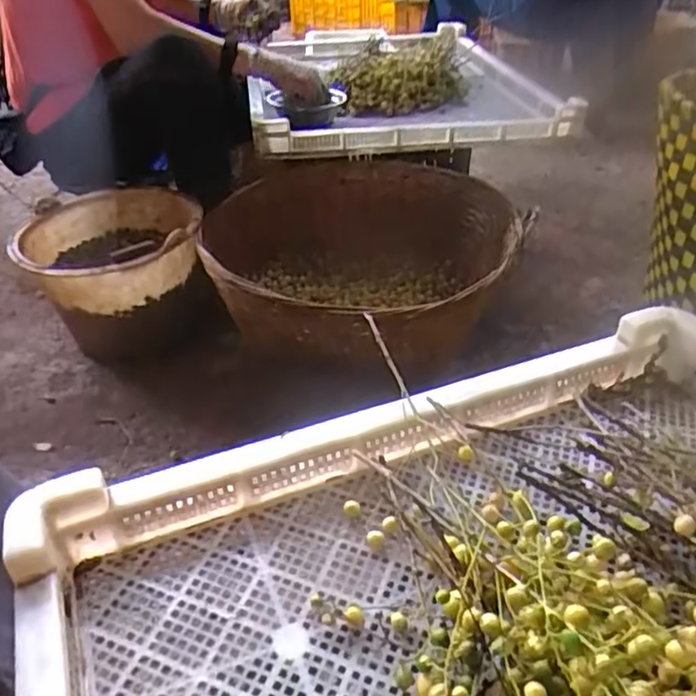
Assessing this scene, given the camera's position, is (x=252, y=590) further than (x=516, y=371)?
No

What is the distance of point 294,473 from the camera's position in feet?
1.62

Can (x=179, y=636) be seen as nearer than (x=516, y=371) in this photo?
Yes

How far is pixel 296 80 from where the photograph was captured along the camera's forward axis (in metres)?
1.19

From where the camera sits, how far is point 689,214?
71.0 centimetres

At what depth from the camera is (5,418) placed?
1.01 meters

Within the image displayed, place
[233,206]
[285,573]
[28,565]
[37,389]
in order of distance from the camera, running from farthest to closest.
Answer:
1. [233,206]
2. [37,389]
3. [285,573]
4. [28,565]

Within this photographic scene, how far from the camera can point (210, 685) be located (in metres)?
0.38

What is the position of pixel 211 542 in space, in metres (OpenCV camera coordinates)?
(-0.100, 0.142, 0.465)

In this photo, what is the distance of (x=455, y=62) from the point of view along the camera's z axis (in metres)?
1.41

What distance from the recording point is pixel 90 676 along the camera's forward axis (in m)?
0.38

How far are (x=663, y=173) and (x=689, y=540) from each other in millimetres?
510

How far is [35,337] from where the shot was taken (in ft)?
3.82

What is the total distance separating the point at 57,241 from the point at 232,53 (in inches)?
17.81

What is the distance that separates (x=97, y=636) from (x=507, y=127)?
38.39 inches

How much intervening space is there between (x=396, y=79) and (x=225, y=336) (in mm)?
624

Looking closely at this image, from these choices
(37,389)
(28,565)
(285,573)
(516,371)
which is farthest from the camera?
(37,389)

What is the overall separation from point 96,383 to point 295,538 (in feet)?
2.33

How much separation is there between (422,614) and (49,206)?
101.1 centimetres

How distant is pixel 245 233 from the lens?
3.952 feet

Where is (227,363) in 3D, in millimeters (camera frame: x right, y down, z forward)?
(-209, 27, 1099)

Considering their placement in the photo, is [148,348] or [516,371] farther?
[148,348]

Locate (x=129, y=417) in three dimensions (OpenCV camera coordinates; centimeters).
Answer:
(-33.8, 10.7, 98.0)
